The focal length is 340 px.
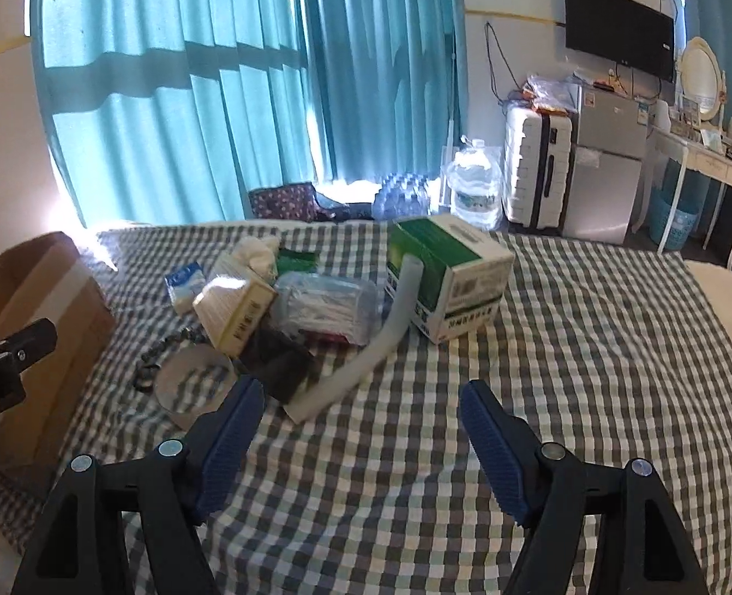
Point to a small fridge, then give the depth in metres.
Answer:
(609, 166), 1.179 metres

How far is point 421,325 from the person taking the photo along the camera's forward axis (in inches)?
11.60

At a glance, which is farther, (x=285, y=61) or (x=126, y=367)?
(x=285, y=61)

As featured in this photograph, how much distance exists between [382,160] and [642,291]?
1.869 meters

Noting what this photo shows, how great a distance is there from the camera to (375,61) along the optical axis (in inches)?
62.02

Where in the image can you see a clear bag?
[329, 310]

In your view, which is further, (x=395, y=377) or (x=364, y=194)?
(x=364, y=194)

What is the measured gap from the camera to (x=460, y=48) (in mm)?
1367

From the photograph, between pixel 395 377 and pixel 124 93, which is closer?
pixel 395 377

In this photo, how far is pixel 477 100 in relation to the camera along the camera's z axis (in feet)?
5.002

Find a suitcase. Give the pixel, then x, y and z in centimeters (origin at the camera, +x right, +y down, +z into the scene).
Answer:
(535, 166), at (77.3, -59.2, 131.2)

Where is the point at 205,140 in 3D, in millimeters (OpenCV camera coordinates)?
(-609, -592, 1074)

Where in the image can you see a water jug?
[473, 187]

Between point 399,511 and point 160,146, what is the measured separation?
1162mm

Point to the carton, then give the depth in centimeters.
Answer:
(444, 266), 24.9 centimeters

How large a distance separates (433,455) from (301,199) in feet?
5.296

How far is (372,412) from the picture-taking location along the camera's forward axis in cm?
25.6

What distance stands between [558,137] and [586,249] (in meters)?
1.181

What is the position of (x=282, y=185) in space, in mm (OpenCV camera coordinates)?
(-426, -572, 1615)

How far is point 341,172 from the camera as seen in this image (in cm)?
206.4

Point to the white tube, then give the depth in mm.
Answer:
(376, 356), 290 mm

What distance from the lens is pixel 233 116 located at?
121.7 centimetres

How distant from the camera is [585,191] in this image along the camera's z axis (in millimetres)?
1304
